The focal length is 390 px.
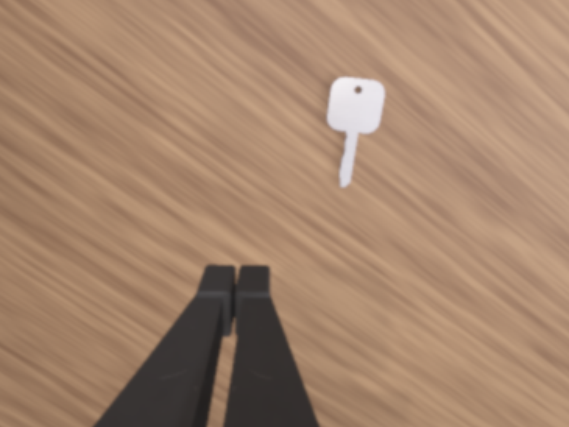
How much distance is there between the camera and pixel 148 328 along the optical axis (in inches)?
9.71

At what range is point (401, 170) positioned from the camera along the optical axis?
0.205 meters

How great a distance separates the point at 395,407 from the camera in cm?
26.5

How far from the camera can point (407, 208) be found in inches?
8.39

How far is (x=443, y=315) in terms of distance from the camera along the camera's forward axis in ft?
0.782

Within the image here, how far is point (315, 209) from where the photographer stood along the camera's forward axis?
21.5 cm

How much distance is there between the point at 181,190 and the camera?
0.212 meters

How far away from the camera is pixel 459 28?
17.7 centimetres
